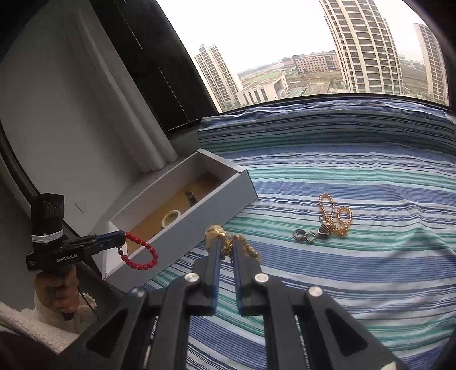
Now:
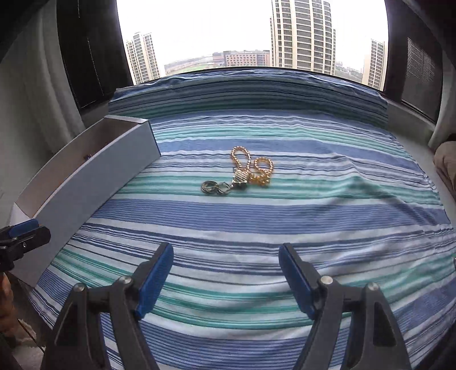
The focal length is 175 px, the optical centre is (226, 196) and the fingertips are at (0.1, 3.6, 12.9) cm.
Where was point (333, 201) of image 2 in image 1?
[394, 253]
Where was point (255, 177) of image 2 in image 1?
[336, 229]
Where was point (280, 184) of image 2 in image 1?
[355, 235]
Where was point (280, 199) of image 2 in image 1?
[352, 250]
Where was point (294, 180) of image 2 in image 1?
[367, 231]
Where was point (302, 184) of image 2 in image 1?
[372, 236]
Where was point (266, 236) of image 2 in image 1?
[335, 281]
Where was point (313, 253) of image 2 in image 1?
[364, 299]
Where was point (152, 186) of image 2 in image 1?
[251, 228]
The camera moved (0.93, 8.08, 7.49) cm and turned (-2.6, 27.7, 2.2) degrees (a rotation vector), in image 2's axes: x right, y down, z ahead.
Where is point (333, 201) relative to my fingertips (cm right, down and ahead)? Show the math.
Match in image 1: (394, 253)
Lens distortion: too large to triangulate
Depth ≈ 26.4 cm
Right of the camera ≈ 18.8 cm
Down from the camera ≈ 0.8 cm
Offset = (right, down, depth) − fingertips = (18.8, 0.8, 26.4) − (0.1, 3.6, 12.9) = (18.7, -2.8, 13.5) cm
Is that point where the fingertips would close? no
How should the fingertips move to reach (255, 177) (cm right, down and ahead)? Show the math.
Match in image 1: (336, 229)
Lens distortion: too large to triangulate
Depth ≈ 31.1 cm
Right of the camera = (x − centre x) × depth ÷ focal length = (255 − 226) × 31.1 ÷ 175 = 5.2 cm
Down from the camera = (y − centre y) × depth ÷ focal length = (177 − 196) × 31.1 ÷ 175 = -3.4 cm
Offset = (right, down, depth) − fingertips = (5.2, -3.4, 31.1) − (0.1, 3.6, 12.9) = (5.1, -7.0, 18.2) cm
Is that point where the fingertips would close? no
